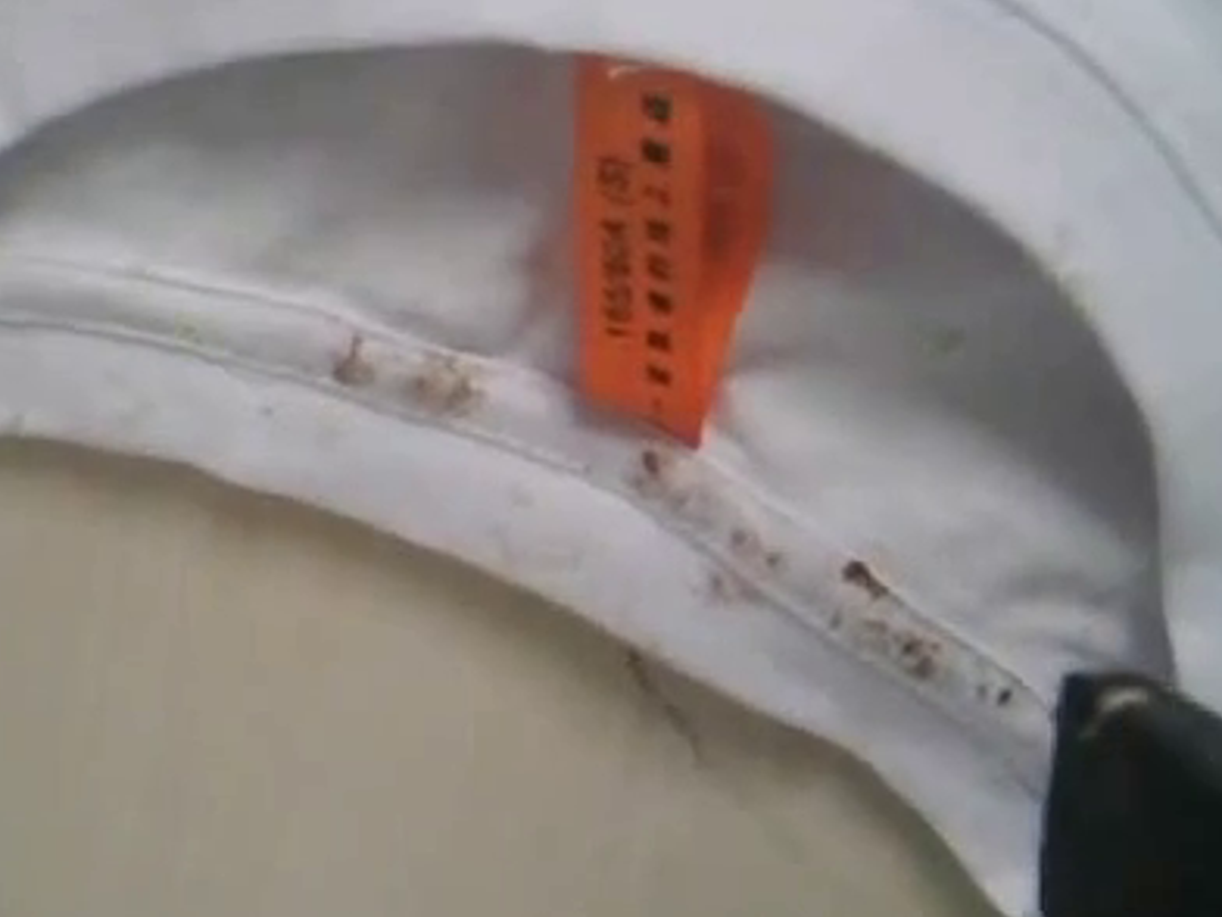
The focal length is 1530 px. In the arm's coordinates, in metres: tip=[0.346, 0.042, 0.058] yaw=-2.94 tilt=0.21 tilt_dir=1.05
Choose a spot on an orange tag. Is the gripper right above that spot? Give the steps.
Orange tag: pixel (671, 244)
Where the gripper would land: (520, 342)
Error right in the image ≈ 0.016 m
Error up in the image ≈ 0.019 m
Image right, in the arm's axes = (cos(yaw), sin(yaw)) = (cos(-2.94), sin(-2.94)) = (-0.980, -0.200)
Image up, in the arm's axes = (-sin(yaw), cos(yaw)) = (0.200, -0.980)
Move = error right × image right + error up × image up = 0.016 × (-0.980, -0.200) + 0.019 × (0.200, -0.980) = (-0.012, -0.022) m
Target = tip + move = (0.346, 0.042) + (-0.012, -0.022) = (0.334, 0.020) m
Distance to move = √((-0.012)² + (-0.022)²) = 0.025 m
Lined up (within 0.02 m)? 0.025 ≥ 0.02, so no
